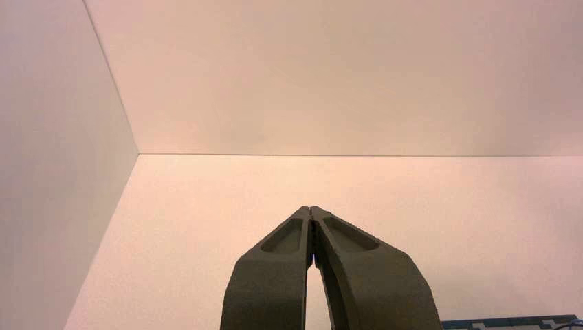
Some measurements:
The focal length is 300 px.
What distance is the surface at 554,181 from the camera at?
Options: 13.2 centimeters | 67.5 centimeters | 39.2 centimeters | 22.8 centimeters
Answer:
67.5 centimeters
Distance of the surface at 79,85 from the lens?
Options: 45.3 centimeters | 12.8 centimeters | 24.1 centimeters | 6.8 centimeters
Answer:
45.3 centimeters
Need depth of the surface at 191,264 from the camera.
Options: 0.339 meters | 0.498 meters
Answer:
0.498 meters
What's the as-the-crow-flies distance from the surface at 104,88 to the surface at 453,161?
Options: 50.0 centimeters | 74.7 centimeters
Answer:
74.7 centimeters
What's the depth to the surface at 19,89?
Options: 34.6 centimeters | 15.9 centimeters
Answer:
34.6 centimeters
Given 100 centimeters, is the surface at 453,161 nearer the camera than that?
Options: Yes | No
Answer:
Yes
